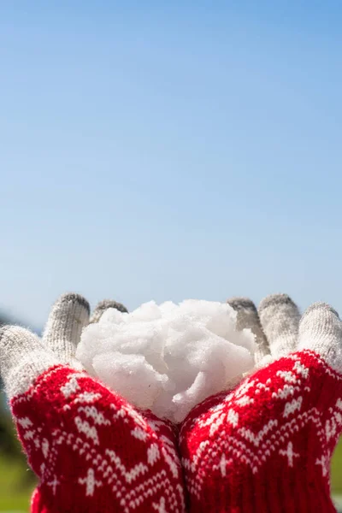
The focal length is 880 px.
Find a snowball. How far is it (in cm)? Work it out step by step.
Pixel: (168, 354)
Edge pixels: (78, 357), (254, 350)
Size in pixels = sqrt((254 - 78)^2 + (357 - 350)^2) = 176 px
Physical size ≈ 11.0 cm
Depth = focal length * physical size / size in pixels = 880 * 11.0 / 176 = 55.0 cm
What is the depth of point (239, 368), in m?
0.550
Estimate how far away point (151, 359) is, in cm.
55.2
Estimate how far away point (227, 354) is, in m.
0.546
